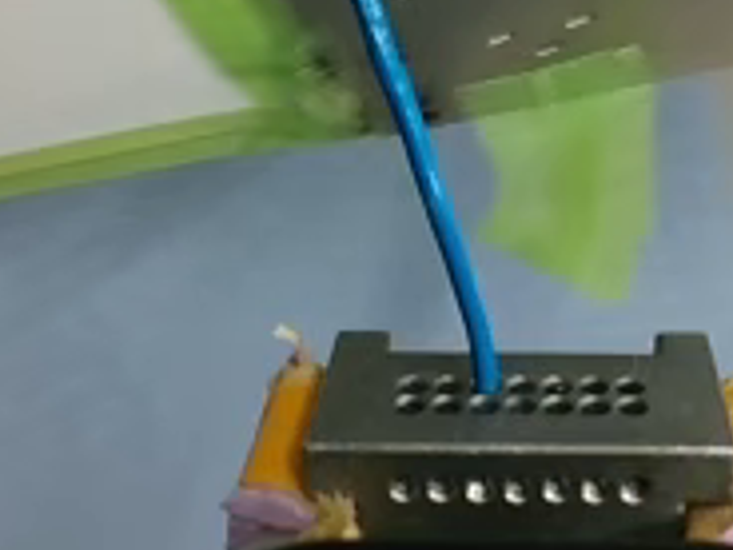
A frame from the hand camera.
How far into the scene is the point at (356, 245), counting from the camera?
Options: 54 inches | 25 inches | 37 inches | 79 inches
Answer: 25 inches
How far into the scene is the point at (113, 193), counting from the camera?
Options: 13 inches | 26 inches
Answer: 26 inches
How far into the scene is the point at (185, 436), counting from the camera?
Options: 28 inches | 52 inches | 8 inches | 15 inches
Answer: 28 inches
How far into the scene is the point at (623, 253), counting from the camera?
Options: 25 inches | 12 inches | 17 inches
Answer: 17 inches
How far into the scene is the point at (69, 93), counting from the camera?
Options: 20 inches | 40 inches
Answer: 20 inches
